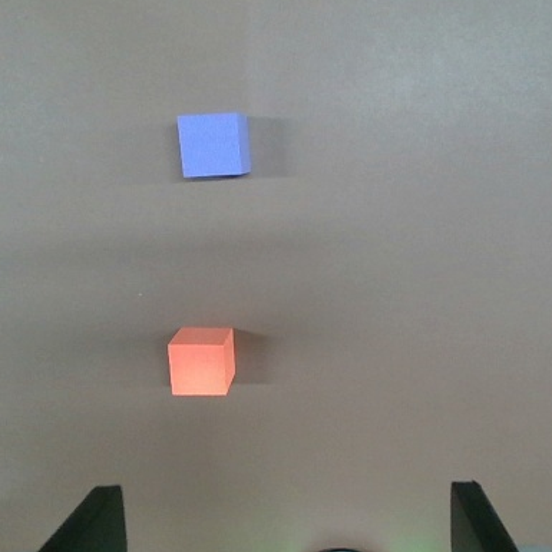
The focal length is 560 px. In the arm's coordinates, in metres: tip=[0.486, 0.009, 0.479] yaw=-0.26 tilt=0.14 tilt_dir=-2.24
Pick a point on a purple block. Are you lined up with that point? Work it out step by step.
Purple block: pixel (214, 145)
Where the gripper would land: (334, 239)
Error right in the picture ≈ -0.116 m
Error up in the picture ≈ 0.105 m
Picture right, in the arm's axes = (cos(yaw), sin(yaw)) = (cos(-0.26), sin(-0.26)) = (0.966, -0.257)
Picture up, in the arm's axes = (-sin(yaw), cos(yaw)) = (0.257, 0.966)
Move = error right * picture right + error up * picture up = -0.116 * (0.966, -0.257) + 0.105 * (0.257, 0.966) = (-0.085, 0.131) m
Goal = tip + move = (0.486, 0.009) + (-0.085, 0.131) = (0.401, 0.140) m
Length of the move = sqrt((-0.085)^2 + 0.131^2) = 0.156 m
Lined up (within 0.02 m)? 0.156 >= 0.02, so no
